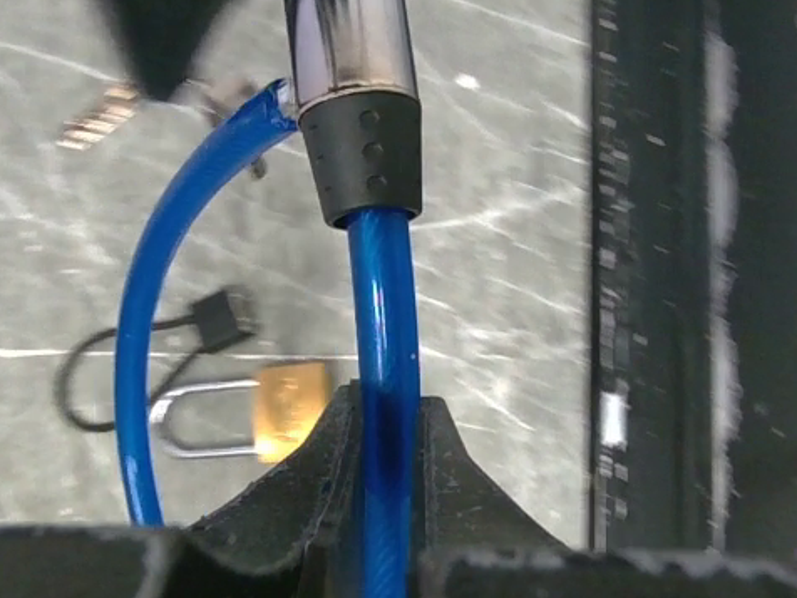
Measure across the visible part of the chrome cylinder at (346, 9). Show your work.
Real size ≈ 2.0 cm
Edges: (287, 17), (404, 3)
Size in pixels = sqrt((404 - 287)^2 + (17 - 3)^2) = 118 px
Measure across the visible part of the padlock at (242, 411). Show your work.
Real size ≈ 4.7 cm
Edges: (236, 379), (252, 454)
Size in pixels = sqrt((252 - 236)^2 + (454 - 379)^2) = 77 px
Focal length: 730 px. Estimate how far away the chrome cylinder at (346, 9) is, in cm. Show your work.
Distance from the camera = focal length * real size / size in pixels = 730 * 2.0 / 118 = 12.4 cm
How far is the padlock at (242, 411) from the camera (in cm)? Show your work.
Distance from the camera = focal length * real size / size in pixels = 730 * 4.7 / 77 = 44.6 cm
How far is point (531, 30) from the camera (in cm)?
44.6
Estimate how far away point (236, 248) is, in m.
0.458
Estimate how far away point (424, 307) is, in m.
0.436
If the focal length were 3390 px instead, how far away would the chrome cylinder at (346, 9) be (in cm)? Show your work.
Distance from the camera = focal length * real size / size in pixels = 3390 * 2.0 / 118 = 57.5 cm
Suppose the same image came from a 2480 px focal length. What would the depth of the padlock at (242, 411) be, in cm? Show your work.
Distance from the camera = focal length * real size / size in pixels = 2480 * 4.7 / 77 = 151.4 cm
